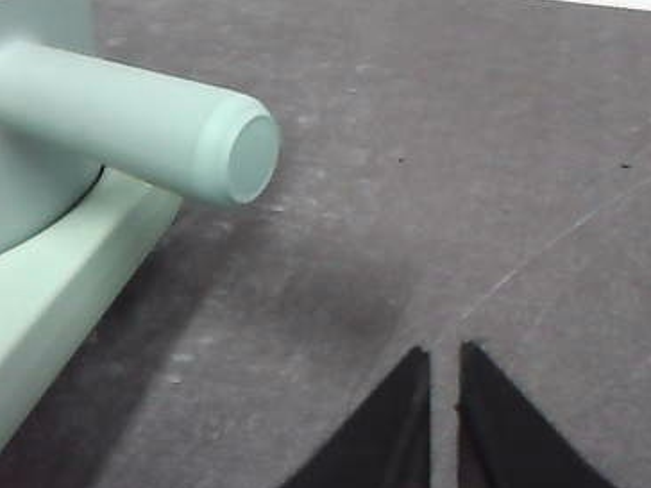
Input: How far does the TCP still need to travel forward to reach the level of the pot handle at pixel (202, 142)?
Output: 90 mm.
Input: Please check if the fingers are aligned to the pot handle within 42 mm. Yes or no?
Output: No.
